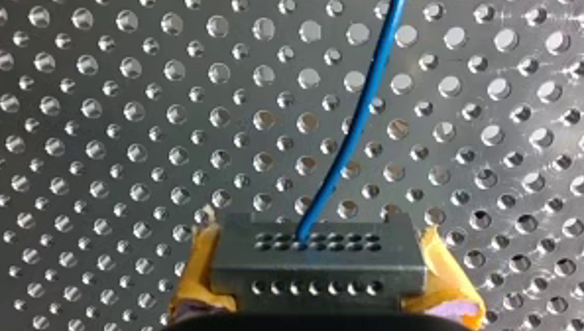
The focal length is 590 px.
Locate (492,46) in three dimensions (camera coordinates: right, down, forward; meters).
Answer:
(0.082, -0.049, 0.240)

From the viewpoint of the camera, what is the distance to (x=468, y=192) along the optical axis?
0.863ft

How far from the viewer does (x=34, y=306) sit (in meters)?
0.318

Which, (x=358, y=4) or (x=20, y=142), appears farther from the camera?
(x=20, y=142)

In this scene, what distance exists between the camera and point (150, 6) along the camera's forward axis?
0.255 meters

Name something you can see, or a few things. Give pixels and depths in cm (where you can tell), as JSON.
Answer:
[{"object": "connector", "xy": [319, 261]}, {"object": "table", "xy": [579, 111], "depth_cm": 24.4}, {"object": "blue cable", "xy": [372, 91]}]

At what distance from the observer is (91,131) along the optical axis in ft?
0.915

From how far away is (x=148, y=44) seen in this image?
0.263 m

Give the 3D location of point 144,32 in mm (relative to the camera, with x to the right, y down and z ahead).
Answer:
(-64, -58, 259)

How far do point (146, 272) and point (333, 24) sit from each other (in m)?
0.155

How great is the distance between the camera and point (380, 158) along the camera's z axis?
0.864ft

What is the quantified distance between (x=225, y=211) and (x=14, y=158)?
0.343 ft

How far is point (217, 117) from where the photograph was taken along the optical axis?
0.269 m

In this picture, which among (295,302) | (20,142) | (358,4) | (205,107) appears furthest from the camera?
(20,142)

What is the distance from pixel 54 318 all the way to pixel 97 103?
12.4cm

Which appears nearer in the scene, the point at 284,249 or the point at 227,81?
the point at 284,249

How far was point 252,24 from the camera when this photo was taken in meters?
0.252

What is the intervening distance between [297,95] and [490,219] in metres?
0.104
